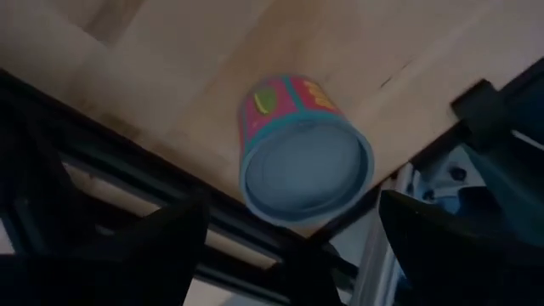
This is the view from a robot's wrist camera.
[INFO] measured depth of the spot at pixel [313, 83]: 0.16 m
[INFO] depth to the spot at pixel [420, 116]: 0.20 m
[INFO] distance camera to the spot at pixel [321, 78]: 0.17 m
